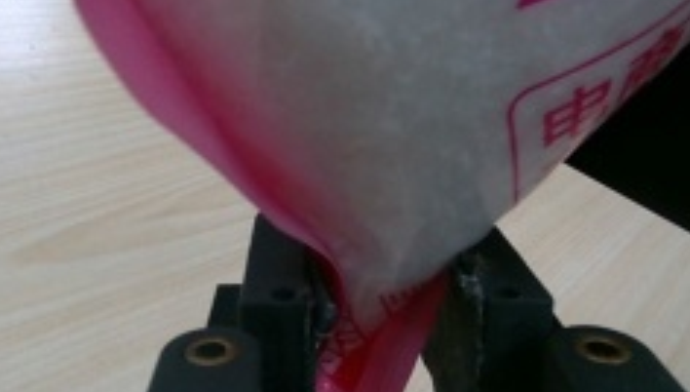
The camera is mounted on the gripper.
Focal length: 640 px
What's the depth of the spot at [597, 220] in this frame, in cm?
30.1
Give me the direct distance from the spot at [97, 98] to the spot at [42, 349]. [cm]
14.4
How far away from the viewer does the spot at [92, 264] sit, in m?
0.187
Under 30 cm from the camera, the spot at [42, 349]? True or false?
True.
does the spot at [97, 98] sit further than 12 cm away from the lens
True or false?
True.
